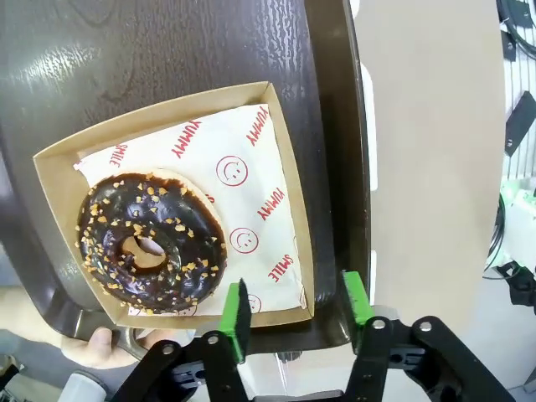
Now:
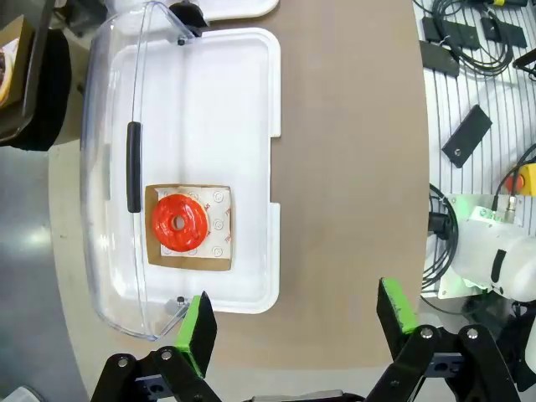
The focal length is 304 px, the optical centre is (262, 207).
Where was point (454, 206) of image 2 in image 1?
[502, 192]
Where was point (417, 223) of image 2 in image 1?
[484, 236]
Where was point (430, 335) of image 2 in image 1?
on the gripper
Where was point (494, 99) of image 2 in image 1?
out of view
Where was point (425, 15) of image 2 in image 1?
out of view
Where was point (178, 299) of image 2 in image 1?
hidden
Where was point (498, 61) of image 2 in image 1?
out of view
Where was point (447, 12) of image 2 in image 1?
out of view
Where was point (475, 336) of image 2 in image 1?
on the gripper
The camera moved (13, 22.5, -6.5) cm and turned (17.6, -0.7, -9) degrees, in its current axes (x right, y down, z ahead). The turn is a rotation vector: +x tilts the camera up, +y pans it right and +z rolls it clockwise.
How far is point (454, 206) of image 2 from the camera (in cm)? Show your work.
Match in image 1: (502, 192)
Lens distortion: too large to triangulate
Estimated depth ≈ 60.2 cm
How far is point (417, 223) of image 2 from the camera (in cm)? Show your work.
Match in image 1: (484, 236)
Lens distortion: too large to triangulate
Estimated depth ≈ 46.7 cm
